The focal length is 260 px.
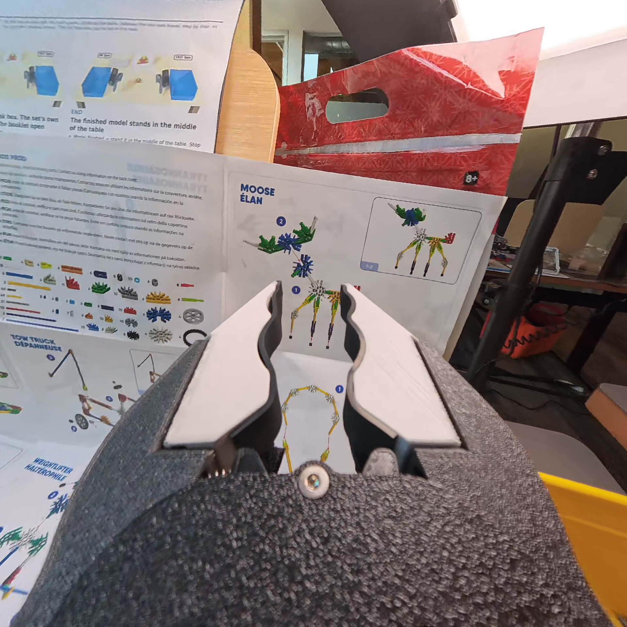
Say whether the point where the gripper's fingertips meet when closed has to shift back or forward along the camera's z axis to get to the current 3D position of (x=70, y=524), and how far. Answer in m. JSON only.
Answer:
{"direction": "back", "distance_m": 0.104}

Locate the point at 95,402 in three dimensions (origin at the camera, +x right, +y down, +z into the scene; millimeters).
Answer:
(-206, 85, 249)

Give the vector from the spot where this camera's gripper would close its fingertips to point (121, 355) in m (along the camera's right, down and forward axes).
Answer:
(-0.164, 0.050, 0.072)

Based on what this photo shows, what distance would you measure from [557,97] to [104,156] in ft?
1.099

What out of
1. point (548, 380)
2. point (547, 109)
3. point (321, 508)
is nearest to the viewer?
point (321, 508)

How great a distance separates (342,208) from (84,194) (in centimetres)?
18.4

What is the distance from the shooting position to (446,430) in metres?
0.065

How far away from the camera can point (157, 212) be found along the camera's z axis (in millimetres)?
185

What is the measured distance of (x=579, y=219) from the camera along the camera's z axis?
1.242 m

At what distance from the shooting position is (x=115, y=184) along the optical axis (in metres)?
0.183

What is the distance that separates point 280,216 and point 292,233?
0.014m

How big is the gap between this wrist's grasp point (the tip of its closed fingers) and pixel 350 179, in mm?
88

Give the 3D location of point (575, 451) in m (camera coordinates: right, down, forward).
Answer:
(0.316, 0.166, 0.317)

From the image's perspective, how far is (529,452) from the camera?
312mm

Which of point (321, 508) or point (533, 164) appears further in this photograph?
point (533, 164)

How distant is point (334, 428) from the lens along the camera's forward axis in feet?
0.733

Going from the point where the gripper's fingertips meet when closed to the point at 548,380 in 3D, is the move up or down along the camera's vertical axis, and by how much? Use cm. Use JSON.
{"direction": "down", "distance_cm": 41.7}

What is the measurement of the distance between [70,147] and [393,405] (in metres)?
0.260

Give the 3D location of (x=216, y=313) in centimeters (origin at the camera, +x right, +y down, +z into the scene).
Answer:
(-7.8, 0.0, 21.1)

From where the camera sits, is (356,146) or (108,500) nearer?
(108,500)

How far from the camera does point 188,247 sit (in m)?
0.193

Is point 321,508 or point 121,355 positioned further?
point 121,355

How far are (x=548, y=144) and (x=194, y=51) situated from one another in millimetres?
3856

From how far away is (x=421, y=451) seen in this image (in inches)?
2.41

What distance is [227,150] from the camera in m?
0.213

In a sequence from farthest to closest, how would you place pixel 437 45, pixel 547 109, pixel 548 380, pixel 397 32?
1. pixel 548 380
2. pixel 397 32
3. pixel 547 109
4. pixel 437 45

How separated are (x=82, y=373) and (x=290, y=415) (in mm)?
191
